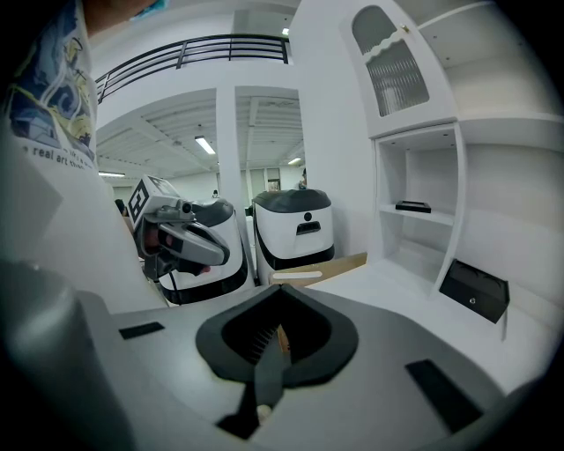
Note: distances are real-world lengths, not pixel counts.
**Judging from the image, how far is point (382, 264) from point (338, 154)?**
My estimate is 83.0 cm.

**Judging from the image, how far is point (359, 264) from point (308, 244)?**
My estimate is 32.0 cm.

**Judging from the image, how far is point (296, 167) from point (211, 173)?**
My estimate is 267.8 cm.

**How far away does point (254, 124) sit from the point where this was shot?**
It's roughly 222.4 cm from the lens.

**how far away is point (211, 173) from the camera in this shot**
That's 385.2 cm.

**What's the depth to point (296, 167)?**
Close to 366.6 cm.

